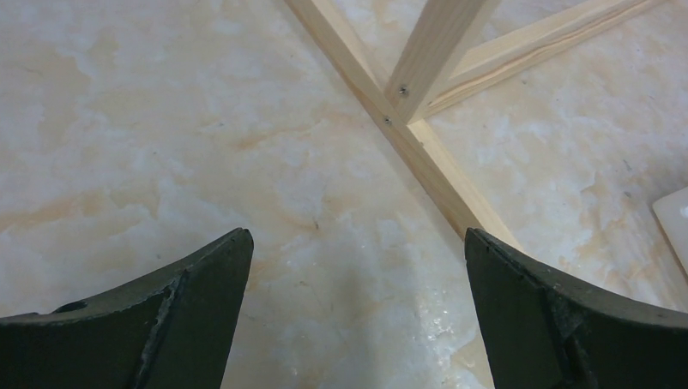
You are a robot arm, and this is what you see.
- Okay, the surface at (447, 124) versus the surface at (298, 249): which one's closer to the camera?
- It looks like the surface at (298, 249) is nearer.
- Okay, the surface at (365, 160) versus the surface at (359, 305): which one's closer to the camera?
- It looks like the surface at (359, 305) is nearer.
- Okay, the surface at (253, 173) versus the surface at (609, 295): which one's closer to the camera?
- It looks like the surface at (609, 295) is nearer.
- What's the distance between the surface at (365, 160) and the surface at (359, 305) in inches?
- Around 3.2 inches.
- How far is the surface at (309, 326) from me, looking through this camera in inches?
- 6.9 inches, roughly.
